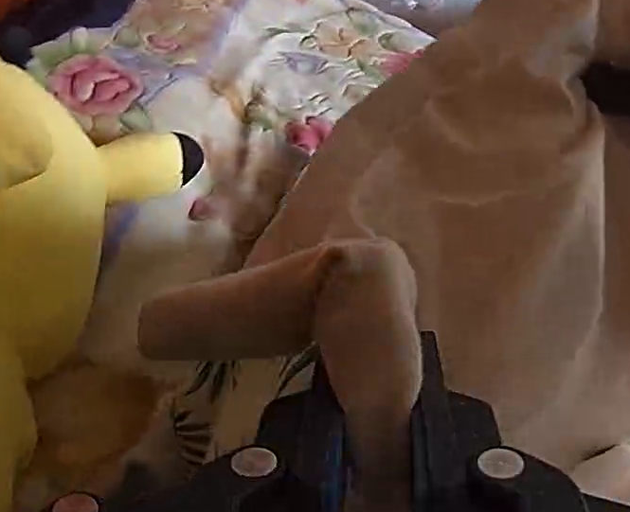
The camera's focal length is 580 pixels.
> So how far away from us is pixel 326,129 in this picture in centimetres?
79.0
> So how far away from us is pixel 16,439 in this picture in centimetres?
30.2
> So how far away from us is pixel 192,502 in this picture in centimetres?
7.5
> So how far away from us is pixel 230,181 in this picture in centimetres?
59.8
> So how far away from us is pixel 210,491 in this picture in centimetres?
7.7
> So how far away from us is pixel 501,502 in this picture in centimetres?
7.3
